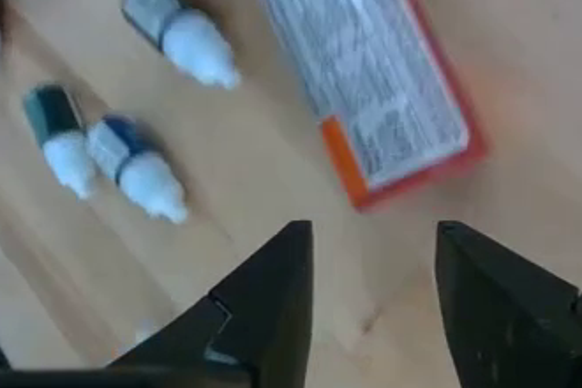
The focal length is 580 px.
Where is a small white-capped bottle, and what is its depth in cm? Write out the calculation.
Position in the image: (131, 163)
Edge pixels: (121, 189), (159, 155)
Span in the image = √((159 − 121)² + (189 − 155)²) = 51 px
True span ≈ 1.8 cm
Distance = focal length × true span ÷ span in the image = 580 × 1.8 ÷ 51 = 20.5 cm
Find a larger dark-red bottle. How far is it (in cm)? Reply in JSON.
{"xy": [401, 133], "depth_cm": 11.7}
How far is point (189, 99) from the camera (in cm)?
19.9
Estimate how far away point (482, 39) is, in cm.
13.6
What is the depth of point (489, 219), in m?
0.141
